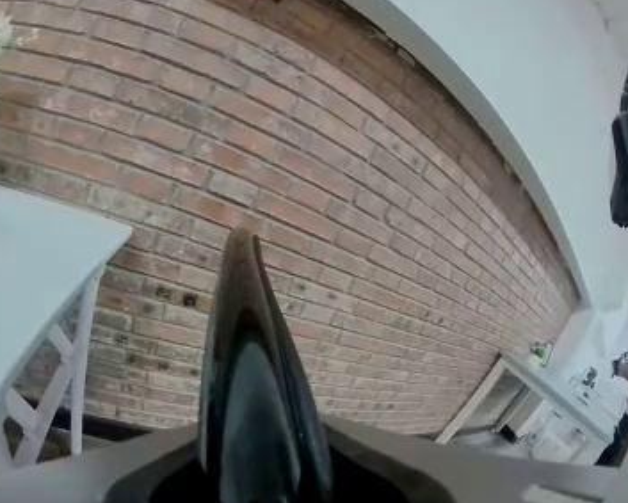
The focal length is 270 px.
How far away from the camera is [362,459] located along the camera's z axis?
67 mm

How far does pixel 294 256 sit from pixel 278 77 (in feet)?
1.42

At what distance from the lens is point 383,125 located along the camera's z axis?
0.69m

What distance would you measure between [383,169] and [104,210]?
27.45 inches

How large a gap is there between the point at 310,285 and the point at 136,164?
0.53 metres

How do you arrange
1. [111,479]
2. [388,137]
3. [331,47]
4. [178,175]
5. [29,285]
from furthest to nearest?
[388,137] → [331,47] → [178,175] → [29,285] → [111,479]

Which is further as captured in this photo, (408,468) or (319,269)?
(319,269)

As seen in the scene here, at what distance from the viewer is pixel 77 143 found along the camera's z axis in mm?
417

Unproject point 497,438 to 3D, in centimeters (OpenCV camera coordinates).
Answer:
(170.9, 158.8, 187.7)

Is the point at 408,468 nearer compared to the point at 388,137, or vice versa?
the point at 408,468

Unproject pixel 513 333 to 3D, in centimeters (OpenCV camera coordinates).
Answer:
(121.1, 45.2, 141.7)

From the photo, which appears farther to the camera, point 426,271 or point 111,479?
point 426,271

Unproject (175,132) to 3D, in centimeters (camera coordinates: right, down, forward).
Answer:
(-28.2, -26.0, 50.2)

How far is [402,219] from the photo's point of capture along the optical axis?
2.649 feet

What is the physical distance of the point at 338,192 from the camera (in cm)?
69.7

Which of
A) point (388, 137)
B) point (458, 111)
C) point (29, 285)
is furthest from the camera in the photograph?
point (458, 111)

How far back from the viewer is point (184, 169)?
1.740ft

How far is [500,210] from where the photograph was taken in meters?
1.00

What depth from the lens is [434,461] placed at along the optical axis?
65 millimetres

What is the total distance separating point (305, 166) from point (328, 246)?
0.715 feet

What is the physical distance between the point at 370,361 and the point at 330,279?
0.41 meters

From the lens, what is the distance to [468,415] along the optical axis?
4.690 feet

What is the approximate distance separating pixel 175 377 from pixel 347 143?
80.1cm
